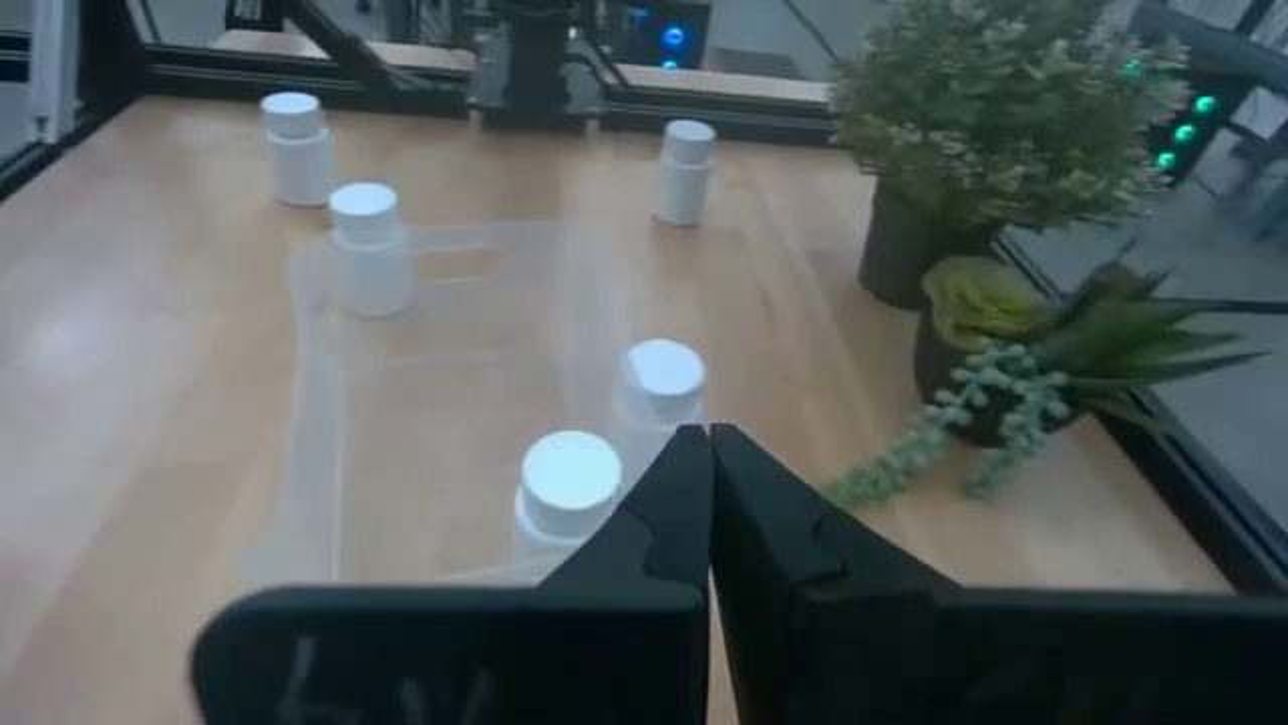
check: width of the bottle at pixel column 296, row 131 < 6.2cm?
Yes

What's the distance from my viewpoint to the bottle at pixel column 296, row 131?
It's roughly 44.3cm from the lens.

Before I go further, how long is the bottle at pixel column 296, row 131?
I'd put the bottle at pixel column 296, row 131 at 7.6cm.

